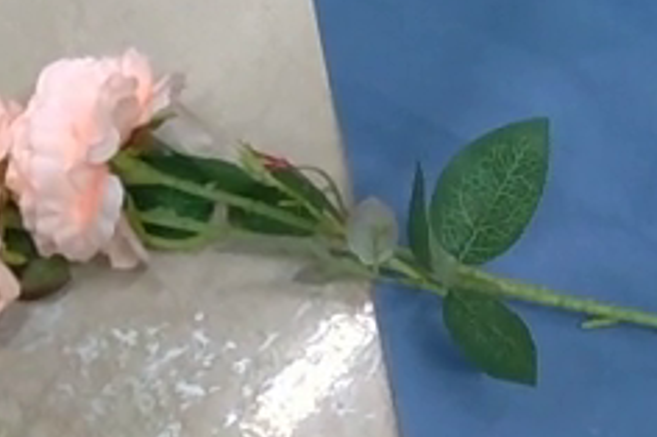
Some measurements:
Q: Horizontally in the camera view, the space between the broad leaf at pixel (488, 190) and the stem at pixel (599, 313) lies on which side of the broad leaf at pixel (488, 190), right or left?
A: right
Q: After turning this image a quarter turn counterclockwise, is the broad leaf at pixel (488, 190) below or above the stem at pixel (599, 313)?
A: below
